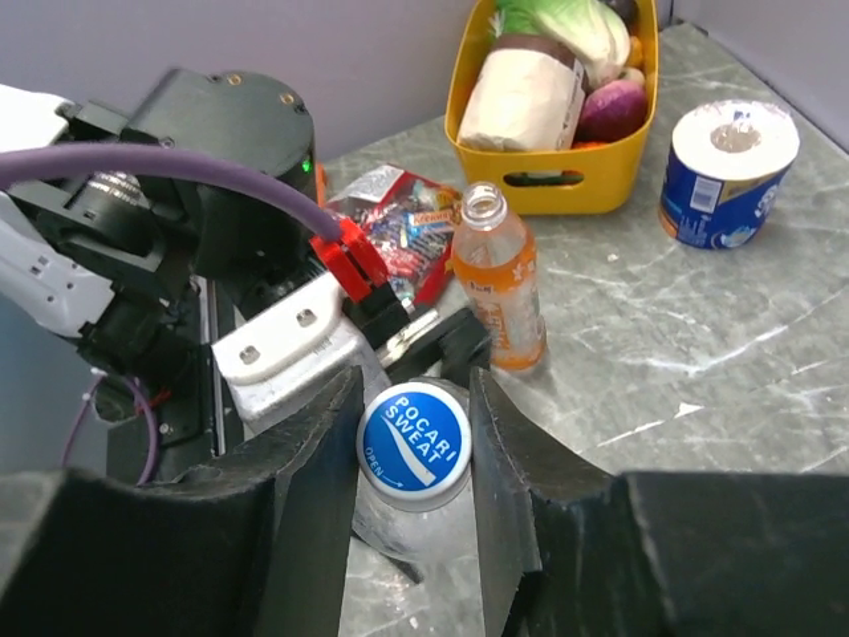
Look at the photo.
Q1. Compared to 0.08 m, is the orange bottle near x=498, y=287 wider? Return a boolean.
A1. False

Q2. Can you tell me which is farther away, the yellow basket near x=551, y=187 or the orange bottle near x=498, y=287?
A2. the yellow basket

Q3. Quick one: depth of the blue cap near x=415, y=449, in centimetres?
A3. Maybe 12.8 cm.

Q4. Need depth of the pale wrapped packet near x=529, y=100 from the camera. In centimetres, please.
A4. The depth is 49.4 cm.

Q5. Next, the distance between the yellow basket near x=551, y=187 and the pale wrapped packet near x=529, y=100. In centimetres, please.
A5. My estimate is 9.3 cm.

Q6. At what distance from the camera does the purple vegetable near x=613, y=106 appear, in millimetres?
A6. Roughly 523 mm.

